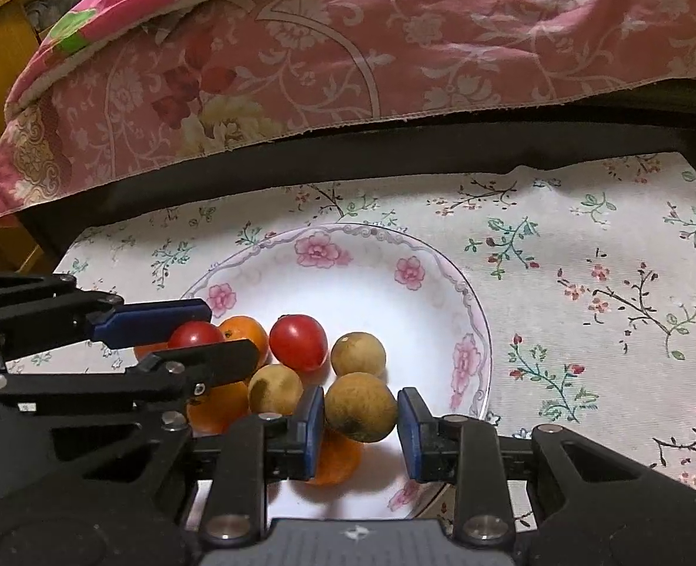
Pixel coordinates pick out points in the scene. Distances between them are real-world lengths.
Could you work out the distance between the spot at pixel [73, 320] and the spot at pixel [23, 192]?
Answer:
36.5 centimetres
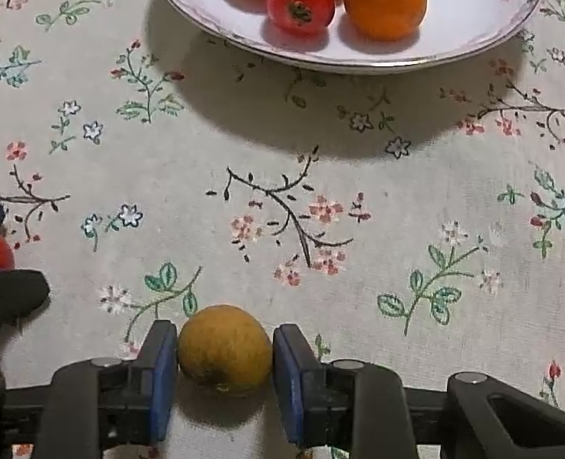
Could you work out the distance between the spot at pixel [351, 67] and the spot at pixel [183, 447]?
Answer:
13.6 centimetres
